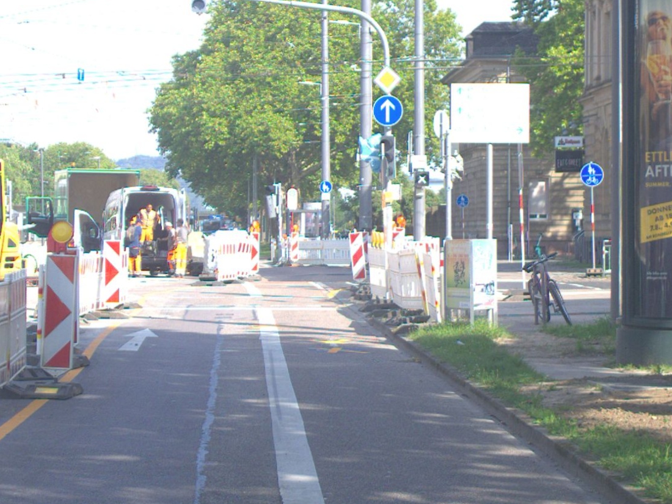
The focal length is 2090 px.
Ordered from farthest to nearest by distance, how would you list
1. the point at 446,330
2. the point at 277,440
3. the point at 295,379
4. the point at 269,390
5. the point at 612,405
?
1. the point at 446,330
2. the point at 295,379
3. the point at 269,390
4. the point at 612,405
5. the point at 277,440

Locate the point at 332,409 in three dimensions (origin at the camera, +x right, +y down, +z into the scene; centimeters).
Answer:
(-3, 135, 1807)

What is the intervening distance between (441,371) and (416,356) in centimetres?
224

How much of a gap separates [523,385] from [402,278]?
2106 centimetres

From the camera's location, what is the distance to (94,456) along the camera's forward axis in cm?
1410

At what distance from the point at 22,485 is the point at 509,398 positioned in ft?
22.1

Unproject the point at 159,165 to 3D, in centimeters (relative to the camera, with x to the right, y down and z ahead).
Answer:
(-622, -301, 7361)

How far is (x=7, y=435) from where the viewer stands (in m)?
15.1

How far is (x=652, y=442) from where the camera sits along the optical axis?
1443cm

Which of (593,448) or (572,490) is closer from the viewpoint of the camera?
(572,490)

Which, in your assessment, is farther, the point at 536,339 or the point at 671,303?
the point at 536,339

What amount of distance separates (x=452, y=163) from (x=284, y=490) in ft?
141

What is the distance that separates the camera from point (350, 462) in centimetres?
1426

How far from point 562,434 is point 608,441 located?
715 mm

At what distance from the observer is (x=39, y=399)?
1831cm

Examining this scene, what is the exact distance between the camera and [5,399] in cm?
1813

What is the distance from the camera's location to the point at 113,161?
73.7 meters

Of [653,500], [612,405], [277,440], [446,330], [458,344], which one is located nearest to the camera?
[653,500]

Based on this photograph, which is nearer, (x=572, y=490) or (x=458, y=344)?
(x=572, y=490)

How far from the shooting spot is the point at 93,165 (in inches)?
2883

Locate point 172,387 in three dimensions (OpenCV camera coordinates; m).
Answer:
(-1.57, 1.29, 20.07)

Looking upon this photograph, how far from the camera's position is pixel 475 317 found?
27.1m

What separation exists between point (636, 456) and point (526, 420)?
11.3ft
